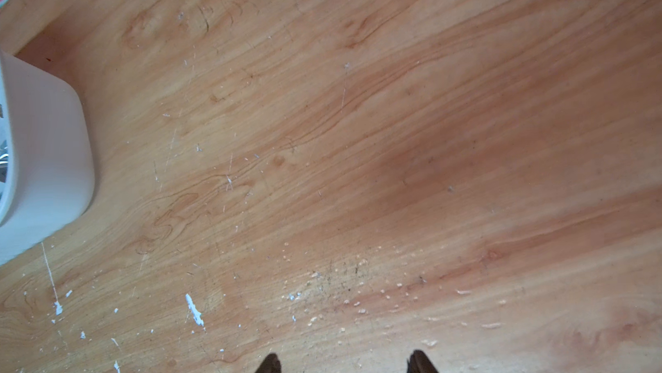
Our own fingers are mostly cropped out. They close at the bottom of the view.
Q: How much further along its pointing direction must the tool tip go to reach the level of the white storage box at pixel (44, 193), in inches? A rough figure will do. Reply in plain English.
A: The axial distance from the jaws to the white storage box at pixel (44, 193) is 6 in.
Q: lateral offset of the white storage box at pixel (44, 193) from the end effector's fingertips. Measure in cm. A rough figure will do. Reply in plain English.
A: To line the gripper up with the white storage box at pixel (44, 193), it needs to move 25 cm to the left.
